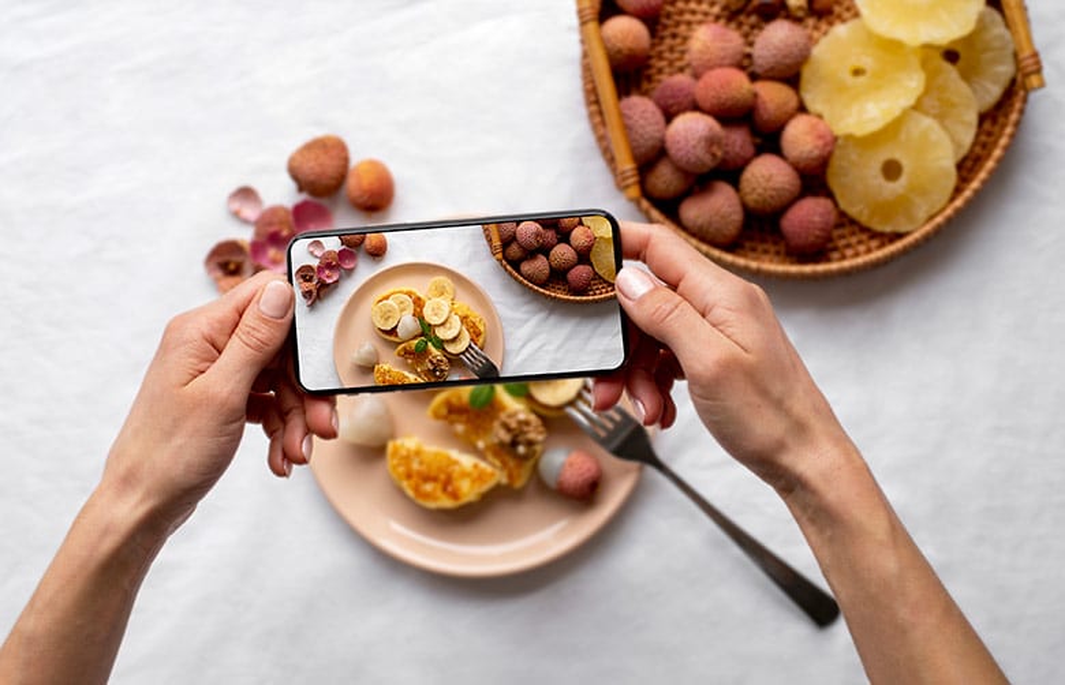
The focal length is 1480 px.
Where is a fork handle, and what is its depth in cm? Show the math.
Location: (765, 558)
Endpoints: (656, 463), (834, 620)
Span in the image = √((834 − 656)² + (620 − 463)²) = 237 px
True span ≈ 14.3 cm
Depth = focal length × true span / span in the image = 1480 × 14.3 / 237 = 89.3 cm
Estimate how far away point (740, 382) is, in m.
0.71
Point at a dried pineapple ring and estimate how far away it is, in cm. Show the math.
Location: (895, 173)
Endpoints: (836, 198), (953, 148)
Span in the image = √((953 − 836)² + (198 − 148)²) = 127 px
True span ≈ 7.6 cm
Depth = focal length × true span / span in the image = 1480 × 7.6 / 127 = 88.6 cm
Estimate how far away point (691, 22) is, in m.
0.92
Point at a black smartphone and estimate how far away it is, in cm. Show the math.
Location: (458, 303)
Endpoints: (296, 314), (613, 289)
Span in the image = √((613 − 296)² + (314 − 289)²) = 318 px
True span ≈ 15.4 cm
Depth = focal length × true span / span in the image = 1480 × 15.4 / 318 = 71.7 cm
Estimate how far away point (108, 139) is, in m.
0.93
